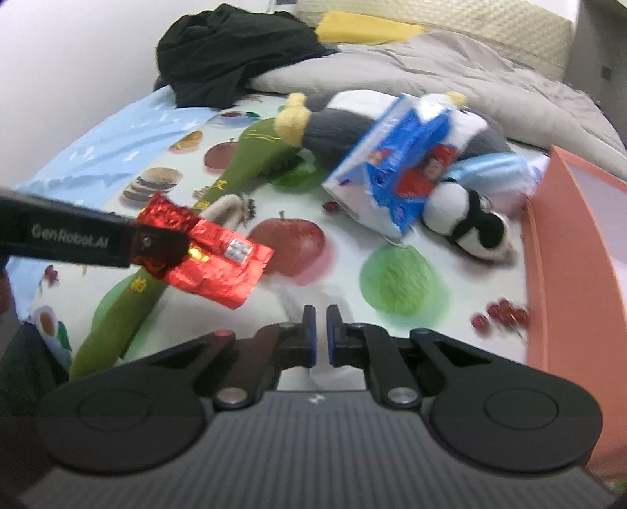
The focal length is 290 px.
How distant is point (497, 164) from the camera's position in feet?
0.928

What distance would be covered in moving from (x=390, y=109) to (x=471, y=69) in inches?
26.77

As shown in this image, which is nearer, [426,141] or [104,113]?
[426,141]

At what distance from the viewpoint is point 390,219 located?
278 millimetres

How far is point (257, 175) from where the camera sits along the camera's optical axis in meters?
0.393

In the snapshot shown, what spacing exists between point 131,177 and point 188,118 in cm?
22.5

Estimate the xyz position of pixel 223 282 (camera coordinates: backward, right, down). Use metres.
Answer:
(-0.175, -0.060, 0.025)

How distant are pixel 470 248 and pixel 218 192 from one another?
28.1cm

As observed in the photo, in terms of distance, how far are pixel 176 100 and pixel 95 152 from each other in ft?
0.811

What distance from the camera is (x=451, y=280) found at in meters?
0.266

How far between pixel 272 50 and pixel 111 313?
2.274 feet

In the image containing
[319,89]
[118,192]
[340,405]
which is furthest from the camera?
[319,89]

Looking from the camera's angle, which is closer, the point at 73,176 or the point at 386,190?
the point at 386,190

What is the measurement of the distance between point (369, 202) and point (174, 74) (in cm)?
65.6

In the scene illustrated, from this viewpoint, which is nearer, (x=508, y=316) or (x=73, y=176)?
(x=508, y=316)

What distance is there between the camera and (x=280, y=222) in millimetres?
325

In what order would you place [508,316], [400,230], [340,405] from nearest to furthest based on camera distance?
[340,405], [508,316], [400,230]

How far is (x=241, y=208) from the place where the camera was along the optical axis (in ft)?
1.043

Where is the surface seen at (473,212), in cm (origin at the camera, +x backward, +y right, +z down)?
(-27.2, 16.1, -3.2)

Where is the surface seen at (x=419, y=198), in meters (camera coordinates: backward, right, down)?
(-0.309, 0.112, -0.049)

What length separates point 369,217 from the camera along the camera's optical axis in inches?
11.21

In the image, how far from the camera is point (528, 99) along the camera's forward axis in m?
0.472

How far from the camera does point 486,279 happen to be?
0.267 metres
